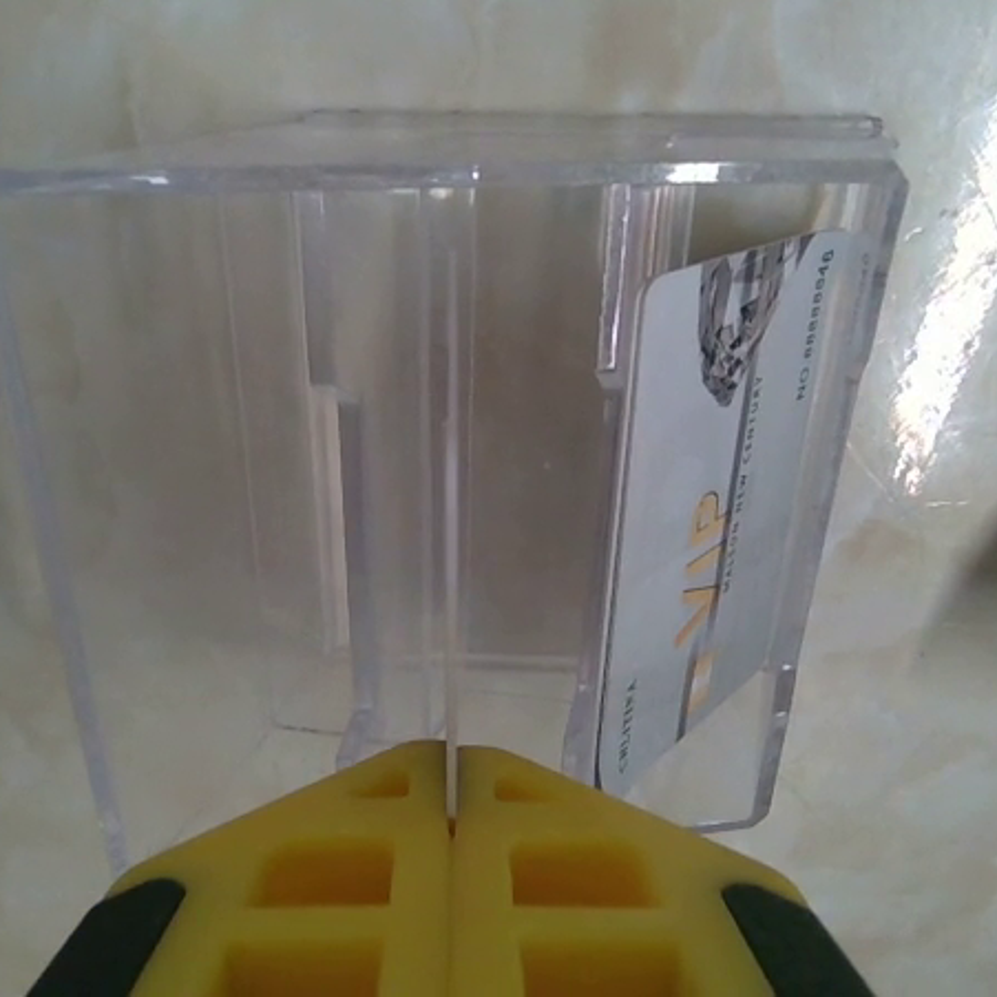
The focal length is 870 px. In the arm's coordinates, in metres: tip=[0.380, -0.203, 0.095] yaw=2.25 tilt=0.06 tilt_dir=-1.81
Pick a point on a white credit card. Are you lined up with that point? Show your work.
White credit card: at (723, 357)
Where the gripper would land: (470, 492)
Gap right in the picture ≈ 0.035 m
Gap up in the picture ≈ 0.036 m
Picture right, in the arm's axes = (cos(yaw), sin(yaw)) = (cos(2.25), sin(2.25)) = (-0.628, 0.778)
Picture up, in the arm's axes = (-sin(yaw), cos(yaw)) = (-0.778, -0.628)
Move = gap right × picture right + gap up × picture up = 0.035 × (-0.628, 0.778) + 0.036 × (-0.778, -0.628) = (-0.050, 0.005) m
Goal = tip + move = (0.380, -0.203) + (-0.050, 0.005) = (0.330, -0.198) m
Length of the move = √((-0.050)² + 0.005²) = 0.050 m
Lined up (within 0.02 m)? 0.050 ≥ 0.02, so no
